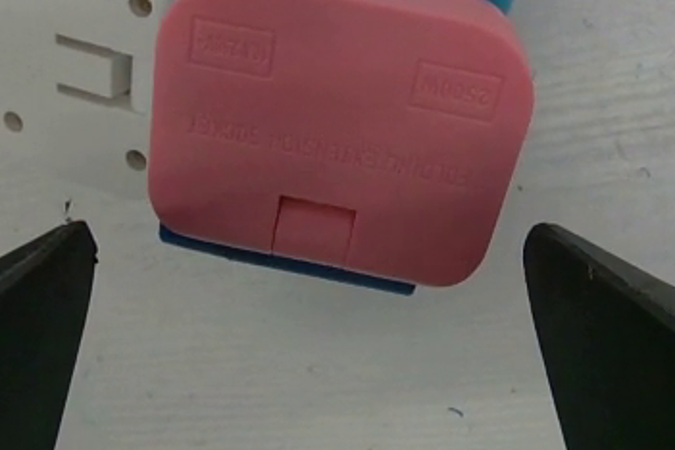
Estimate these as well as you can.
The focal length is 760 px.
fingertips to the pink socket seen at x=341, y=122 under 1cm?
Nope.
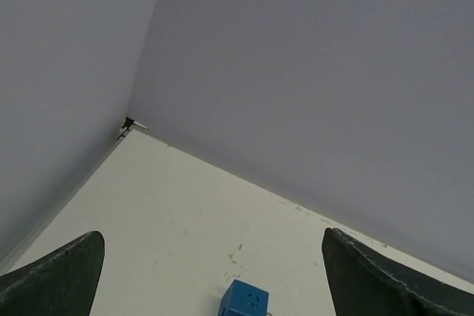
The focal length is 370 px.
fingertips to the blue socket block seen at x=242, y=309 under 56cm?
Yep.
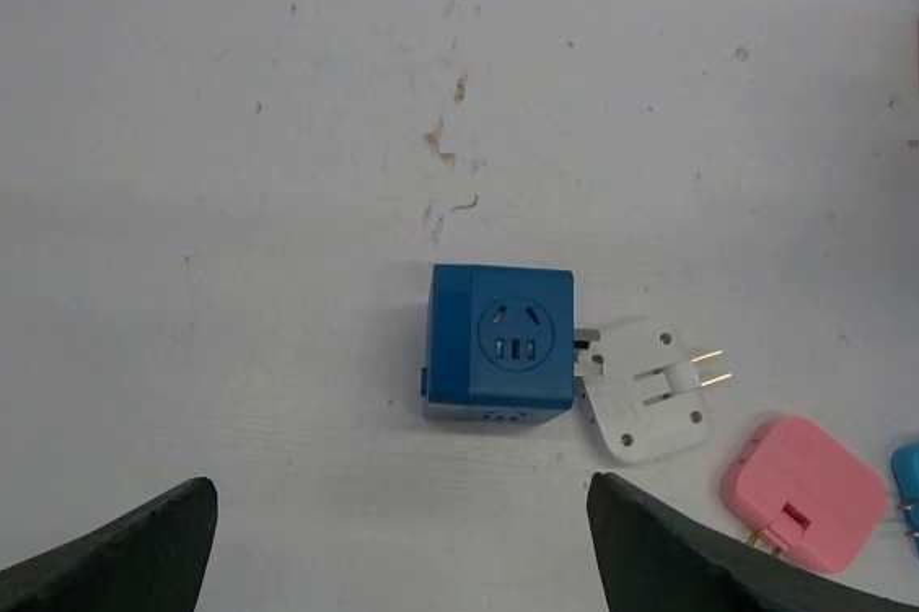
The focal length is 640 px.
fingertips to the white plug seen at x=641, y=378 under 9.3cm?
Nope.
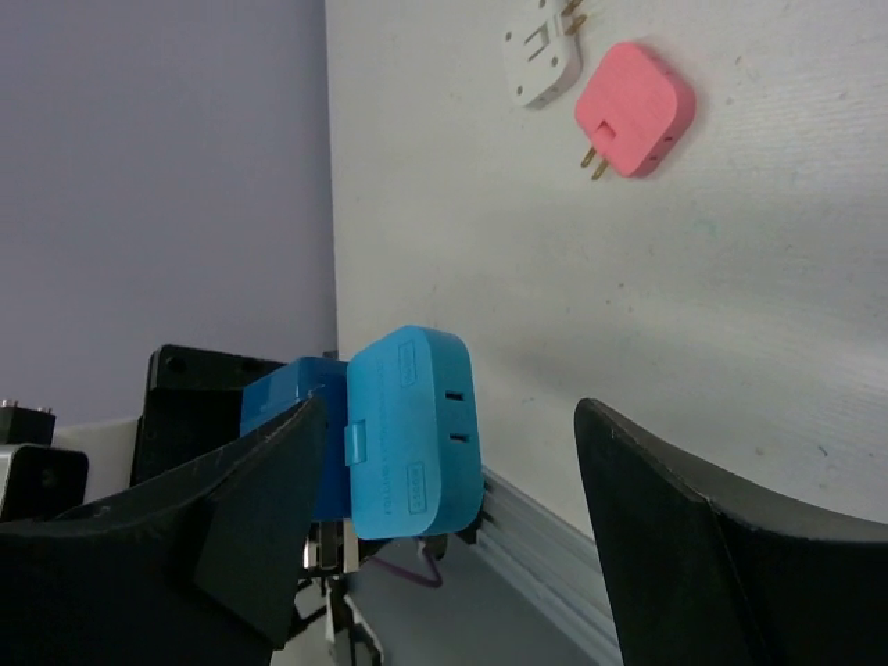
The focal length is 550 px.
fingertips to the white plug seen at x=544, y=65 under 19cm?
Nope.
